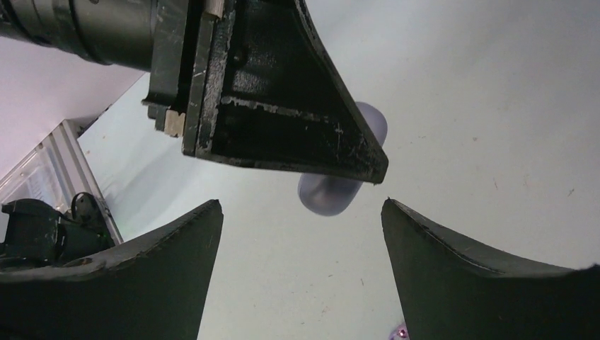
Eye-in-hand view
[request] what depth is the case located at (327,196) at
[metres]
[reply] Roughly 0.146 metres.
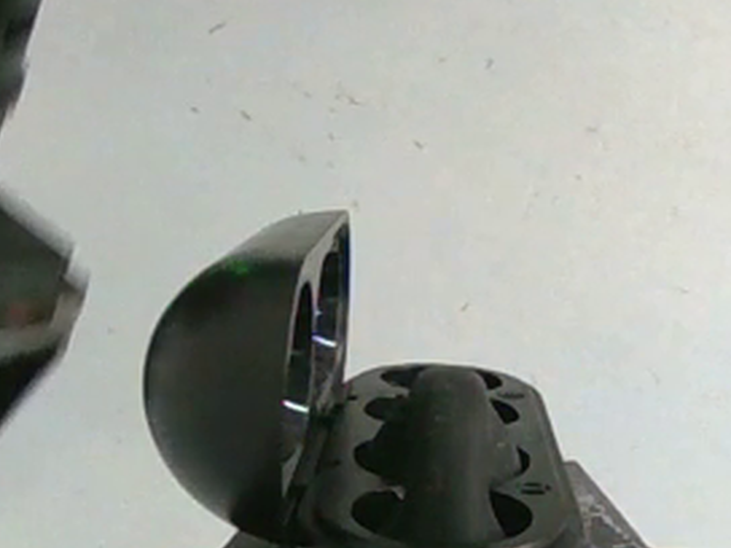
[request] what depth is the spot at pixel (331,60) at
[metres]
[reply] Roughly 0.436 metres.
